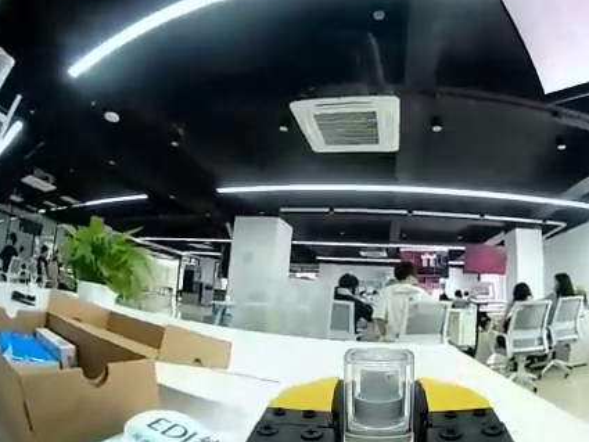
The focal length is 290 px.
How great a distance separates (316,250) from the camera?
17.638 ft

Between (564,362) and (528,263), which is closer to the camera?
(564,362)

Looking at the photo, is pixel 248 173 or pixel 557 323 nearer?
pixel 557 323

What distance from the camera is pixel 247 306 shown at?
130.0 cm

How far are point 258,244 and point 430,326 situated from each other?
3.86m

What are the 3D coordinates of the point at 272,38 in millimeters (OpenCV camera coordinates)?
(-277, -1502, 2085)

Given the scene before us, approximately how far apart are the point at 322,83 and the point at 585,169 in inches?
149.28

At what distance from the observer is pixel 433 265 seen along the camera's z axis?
324.1 cm

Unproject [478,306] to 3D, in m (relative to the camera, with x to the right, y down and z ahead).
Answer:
(2.195, 1.035, 2.912)

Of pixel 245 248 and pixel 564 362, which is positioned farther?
pixel 245 248

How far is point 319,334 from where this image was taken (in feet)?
3.69

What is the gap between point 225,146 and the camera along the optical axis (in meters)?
3.63

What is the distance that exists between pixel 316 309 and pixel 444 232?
459.8cm

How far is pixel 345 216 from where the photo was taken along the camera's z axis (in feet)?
16.99

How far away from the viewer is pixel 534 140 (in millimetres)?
2456

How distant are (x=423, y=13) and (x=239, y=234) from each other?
4.92 metres

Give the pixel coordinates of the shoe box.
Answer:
(54, 391)

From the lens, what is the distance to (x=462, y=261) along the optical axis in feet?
10.33
